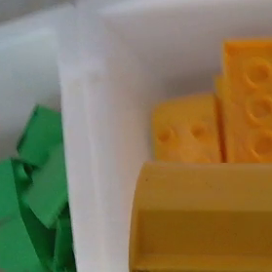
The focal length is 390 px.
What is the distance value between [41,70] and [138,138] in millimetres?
70

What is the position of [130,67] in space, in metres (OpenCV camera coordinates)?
(-0.002, -0.029, 0.169)

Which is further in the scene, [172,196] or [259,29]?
[259,29]

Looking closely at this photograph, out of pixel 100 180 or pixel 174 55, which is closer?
pixel 100 180

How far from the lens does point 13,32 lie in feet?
0.58

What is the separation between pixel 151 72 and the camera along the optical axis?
0.635 feet

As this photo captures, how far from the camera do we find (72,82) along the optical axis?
16.1 centimetres

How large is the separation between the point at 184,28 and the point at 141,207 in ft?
0.39

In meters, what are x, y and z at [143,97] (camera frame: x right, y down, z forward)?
(0.004, -0.017, 0.178)

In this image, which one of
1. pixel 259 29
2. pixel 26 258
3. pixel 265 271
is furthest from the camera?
pixel 26 258

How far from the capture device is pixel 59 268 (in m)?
0.21

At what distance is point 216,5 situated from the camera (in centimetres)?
15.6

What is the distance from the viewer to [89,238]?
0.14 meters

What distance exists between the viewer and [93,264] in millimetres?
143

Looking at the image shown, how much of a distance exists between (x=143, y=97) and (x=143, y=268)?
0.392 feet

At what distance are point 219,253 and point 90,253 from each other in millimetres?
87

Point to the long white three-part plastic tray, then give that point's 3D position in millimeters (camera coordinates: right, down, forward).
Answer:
(82, 91), at (-20, -17, 158)

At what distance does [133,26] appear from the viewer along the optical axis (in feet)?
0.54
